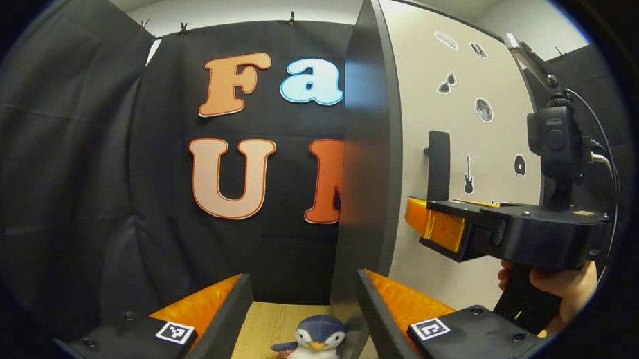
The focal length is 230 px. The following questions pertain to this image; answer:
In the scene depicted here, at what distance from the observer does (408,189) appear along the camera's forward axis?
270 mm

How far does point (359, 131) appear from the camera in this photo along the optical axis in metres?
0.433

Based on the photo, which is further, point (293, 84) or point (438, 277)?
point (293, 84)

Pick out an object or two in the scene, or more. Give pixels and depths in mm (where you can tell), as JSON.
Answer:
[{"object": "handle", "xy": [439, 166], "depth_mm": 239}, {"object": "small plush penguin", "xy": [311, 349]}]

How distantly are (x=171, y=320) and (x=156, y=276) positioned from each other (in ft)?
3.106

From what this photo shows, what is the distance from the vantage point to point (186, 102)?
2.368 ft

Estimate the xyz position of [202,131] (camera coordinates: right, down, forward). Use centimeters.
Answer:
(-43.5, -20.4, 72.9)

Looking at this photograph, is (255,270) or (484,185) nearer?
(484,185)

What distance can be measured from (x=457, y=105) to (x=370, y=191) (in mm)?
215

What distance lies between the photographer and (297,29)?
778 millimetres

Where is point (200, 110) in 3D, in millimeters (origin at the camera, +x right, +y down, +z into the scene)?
(-454, -305, 726)

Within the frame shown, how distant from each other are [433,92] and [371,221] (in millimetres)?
245

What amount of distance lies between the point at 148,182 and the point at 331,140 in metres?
0.733

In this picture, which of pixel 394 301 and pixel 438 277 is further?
pixel 438 277

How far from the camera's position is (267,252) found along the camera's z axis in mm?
739

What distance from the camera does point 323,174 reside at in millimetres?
738

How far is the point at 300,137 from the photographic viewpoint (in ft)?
2.466

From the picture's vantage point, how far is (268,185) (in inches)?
29.13
